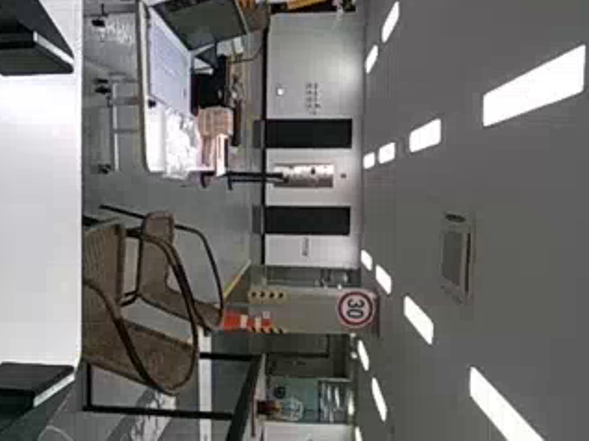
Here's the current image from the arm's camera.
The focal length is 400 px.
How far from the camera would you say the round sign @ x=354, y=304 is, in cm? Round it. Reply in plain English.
It's roughly 479 centimetres from the lens.
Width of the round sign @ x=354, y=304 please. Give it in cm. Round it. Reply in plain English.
42 centimetres, roughly.
